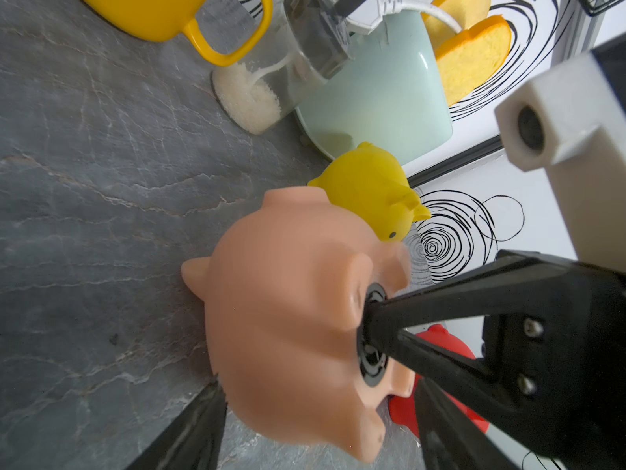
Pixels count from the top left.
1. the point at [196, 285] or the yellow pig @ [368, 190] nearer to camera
The point at [196, 285].
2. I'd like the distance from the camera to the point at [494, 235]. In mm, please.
720 mm.
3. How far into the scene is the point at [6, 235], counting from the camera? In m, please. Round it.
0.11 m.
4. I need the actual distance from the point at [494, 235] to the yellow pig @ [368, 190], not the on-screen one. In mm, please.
640 mm.
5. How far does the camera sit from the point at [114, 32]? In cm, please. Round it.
17 cm.
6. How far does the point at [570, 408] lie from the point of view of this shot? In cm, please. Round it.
9 cm.
